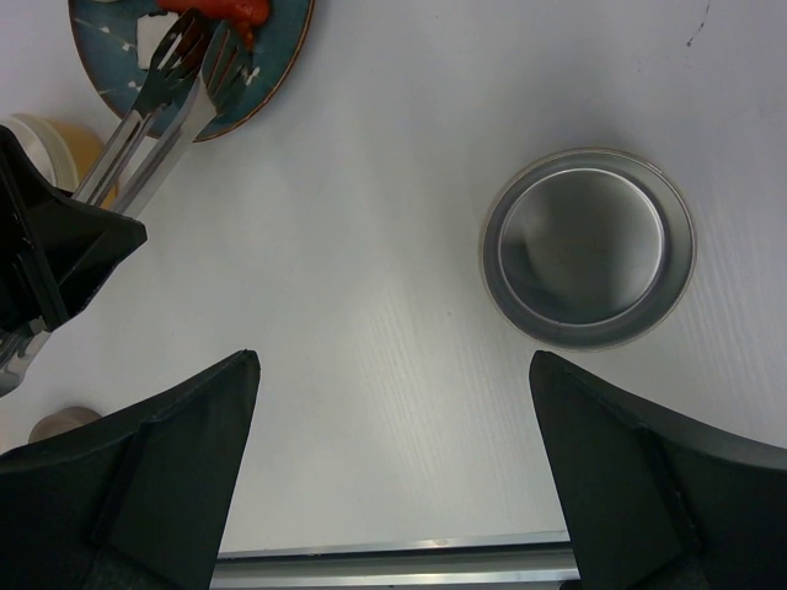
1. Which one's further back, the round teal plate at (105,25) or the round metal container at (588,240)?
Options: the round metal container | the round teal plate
the round teal plate
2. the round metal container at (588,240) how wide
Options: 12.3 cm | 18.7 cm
12.3 cm
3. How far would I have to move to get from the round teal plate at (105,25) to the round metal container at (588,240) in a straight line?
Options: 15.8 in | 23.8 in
15.8 in
